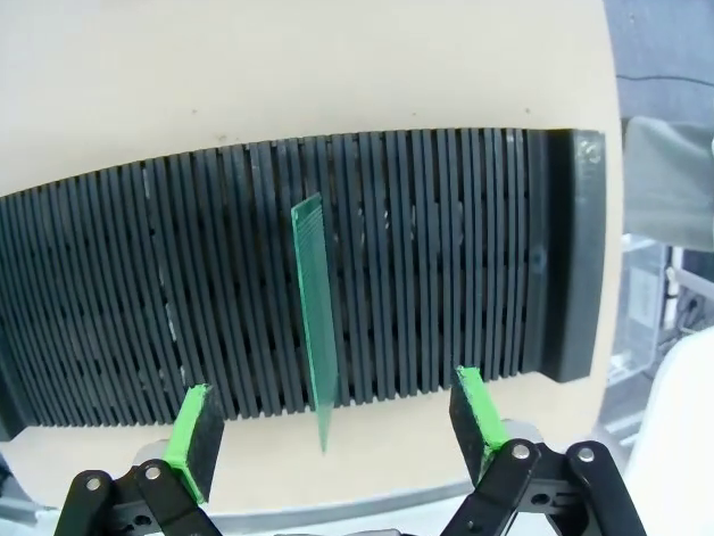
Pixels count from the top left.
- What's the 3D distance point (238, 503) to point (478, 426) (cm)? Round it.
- 30 centimeters.
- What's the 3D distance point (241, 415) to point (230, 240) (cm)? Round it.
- 13 centimeters.
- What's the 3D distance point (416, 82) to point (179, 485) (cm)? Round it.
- 26 centimeters.
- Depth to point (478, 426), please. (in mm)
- 106 millimeters.
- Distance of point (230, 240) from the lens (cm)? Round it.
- 24 centimeters.
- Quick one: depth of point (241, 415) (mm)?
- 285 millimeters.
